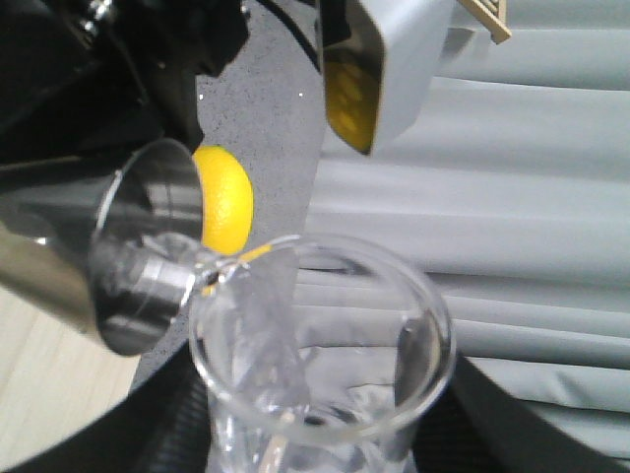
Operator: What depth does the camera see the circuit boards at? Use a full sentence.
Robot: I'd need a view that shows the circuit boards, and this one doesn't.
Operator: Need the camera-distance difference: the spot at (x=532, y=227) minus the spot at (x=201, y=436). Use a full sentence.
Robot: Taking the spot at (x=201, y=436) as the reference, the spot at (x=532, y=227) is farther away by 21.8 inches.
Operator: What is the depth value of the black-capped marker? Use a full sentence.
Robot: There isn't a black-capped marker in this view.
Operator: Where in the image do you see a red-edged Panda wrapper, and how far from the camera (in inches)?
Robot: The camera can't see the red-edged Panda wrapper from here.
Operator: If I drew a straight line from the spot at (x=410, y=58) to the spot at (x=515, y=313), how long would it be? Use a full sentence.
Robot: As the crow flies, the spot at (x=410, y=58) to the spot at (x=515, y=313) is 21.6 inches.
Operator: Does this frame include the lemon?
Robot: yep
